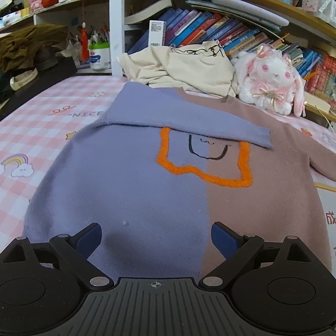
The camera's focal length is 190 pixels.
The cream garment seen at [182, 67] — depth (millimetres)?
Roughly 471 mm.
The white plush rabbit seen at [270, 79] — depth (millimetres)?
Roughly 396 mm.
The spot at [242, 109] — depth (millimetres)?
Roughly 397 mm.
